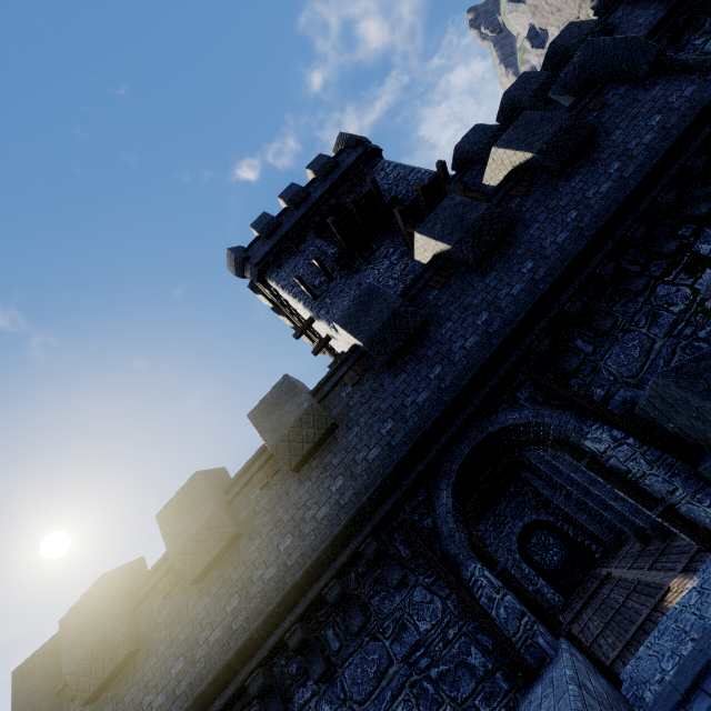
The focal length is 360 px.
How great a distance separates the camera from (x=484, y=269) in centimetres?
796

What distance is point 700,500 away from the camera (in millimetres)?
4980

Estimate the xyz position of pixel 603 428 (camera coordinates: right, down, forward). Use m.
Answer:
(4.10, 1.20, 5.87)

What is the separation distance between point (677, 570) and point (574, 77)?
12.0m

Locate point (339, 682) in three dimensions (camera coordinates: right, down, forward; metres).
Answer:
(-0.27, 5.47, 5.95)

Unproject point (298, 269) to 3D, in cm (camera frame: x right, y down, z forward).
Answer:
(-310, -467, 1927)

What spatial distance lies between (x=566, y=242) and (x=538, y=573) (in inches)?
812

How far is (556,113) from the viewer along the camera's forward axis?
8.53 m

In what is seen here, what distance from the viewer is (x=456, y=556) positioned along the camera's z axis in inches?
237

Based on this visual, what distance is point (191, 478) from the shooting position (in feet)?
26.6

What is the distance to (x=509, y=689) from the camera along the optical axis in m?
5.05

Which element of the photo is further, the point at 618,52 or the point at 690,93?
the point at 618,52

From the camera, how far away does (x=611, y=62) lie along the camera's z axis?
8.88 metres

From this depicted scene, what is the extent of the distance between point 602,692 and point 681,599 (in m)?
3.27

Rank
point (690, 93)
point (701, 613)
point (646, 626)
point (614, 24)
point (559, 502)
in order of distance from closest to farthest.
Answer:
point (701, 613)
point (646, 626)
point (690, 93)
point (614, 24)
point (559, 502)

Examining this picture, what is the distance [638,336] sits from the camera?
6453 millimetres

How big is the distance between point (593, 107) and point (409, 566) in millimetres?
11235

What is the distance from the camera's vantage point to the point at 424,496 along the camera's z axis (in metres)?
6.74

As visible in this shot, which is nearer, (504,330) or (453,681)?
(453,681)

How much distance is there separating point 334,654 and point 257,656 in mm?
1400

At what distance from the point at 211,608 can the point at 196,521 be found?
1.64m

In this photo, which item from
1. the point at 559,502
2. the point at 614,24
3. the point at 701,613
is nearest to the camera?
the point at 701,613

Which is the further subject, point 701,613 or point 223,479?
point 223,479
